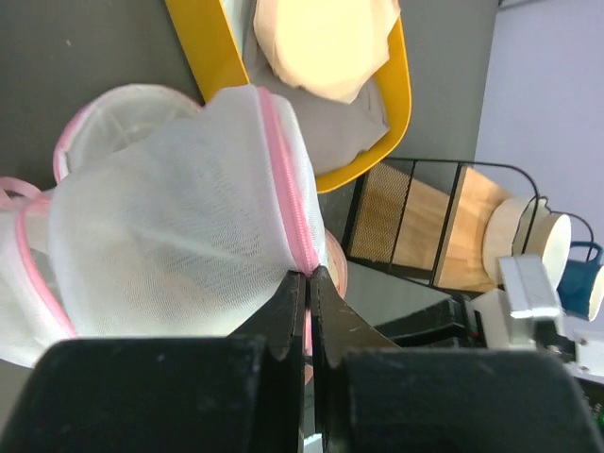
1. Work out whether the surface at column 569, row 70 or the surface at column 240, row 34 is the more distant one. Use a full sentence.
Out of the surface at column 569, row 70 and the surface at column 240, row 34, the one further from the camera is the surface at column 569, row 70.
2. How far do you reckon the surface at column 321, row 173 is from the surface at column 415, row 131? Use a full sentence.
The straight-line distance between the surface at column 321, row 173 and the surface at column 415, row 131 is 12.8 inches.
3. camera to the surface at column 212, row 181 distance pls
Use a full sentence.
The surface at column 212, row 181 lies at roughly 5.7 inches from the camera.
4. how far away is the surface at column 415, row 131 from the camera in this shot
Use a full sentence.
The depth at the surface at column 415, row 131 is 25.4 inches.
5. How much distance separates the camera from the surface at column 321, row 173? Use a full sentence.
The distance from the camera to the surface at column 321, row 173 is 15.4 inches.
